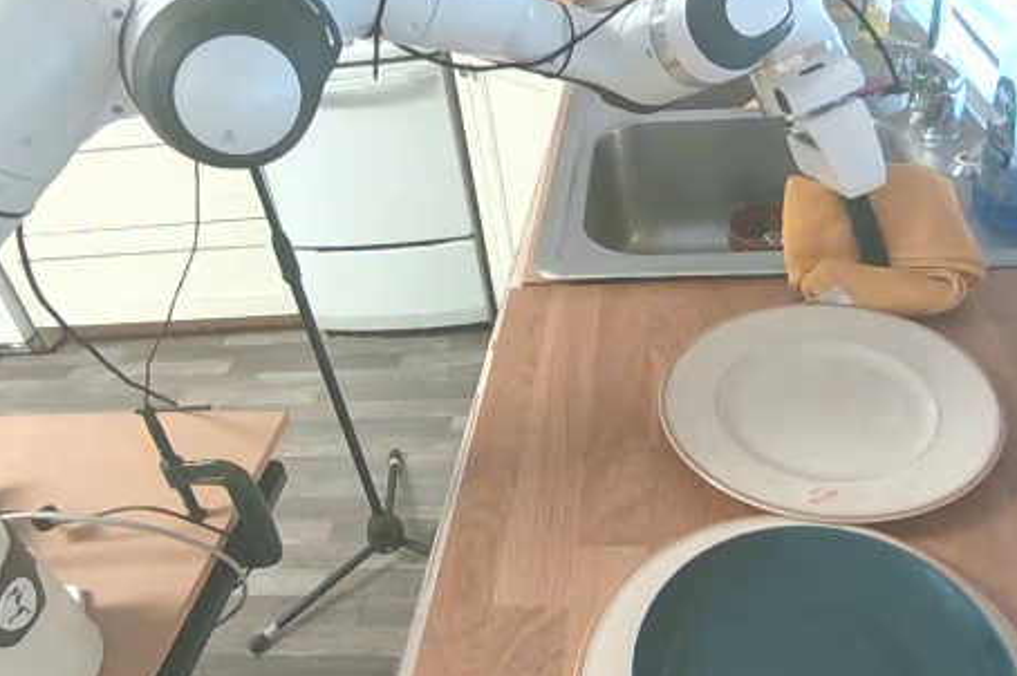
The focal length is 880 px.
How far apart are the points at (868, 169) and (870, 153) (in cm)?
1.3
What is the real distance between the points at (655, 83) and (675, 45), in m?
0.055
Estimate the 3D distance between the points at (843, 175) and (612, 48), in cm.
22.7
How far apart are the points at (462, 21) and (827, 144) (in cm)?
31.7
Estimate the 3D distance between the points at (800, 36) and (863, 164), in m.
0.126
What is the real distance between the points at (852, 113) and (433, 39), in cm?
34.4
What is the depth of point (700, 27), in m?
0.687
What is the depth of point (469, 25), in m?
0.594
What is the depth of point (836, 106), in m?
0.722
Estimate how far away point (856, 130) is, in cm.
71.3
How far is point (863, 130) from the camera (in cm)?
71.2
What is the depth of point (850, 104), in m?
0.718
